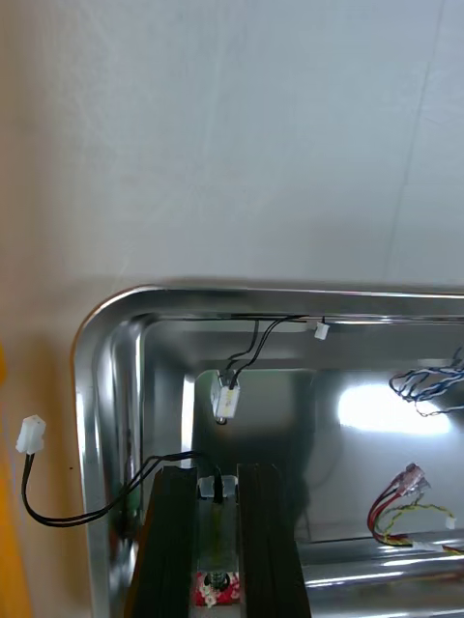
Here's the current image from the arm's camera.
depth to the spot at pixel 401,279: 0.206 metres
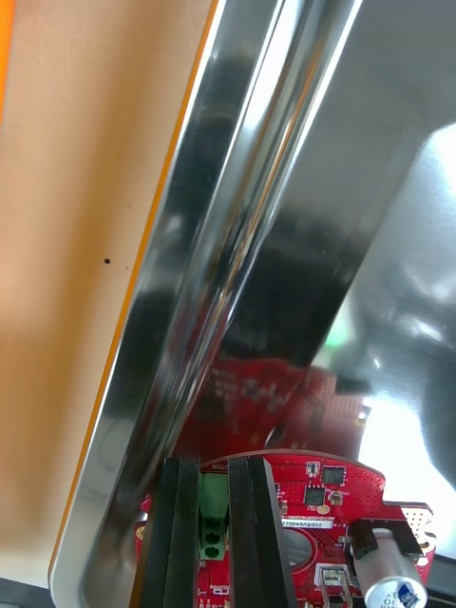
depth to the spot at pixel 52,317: 0.119 metres
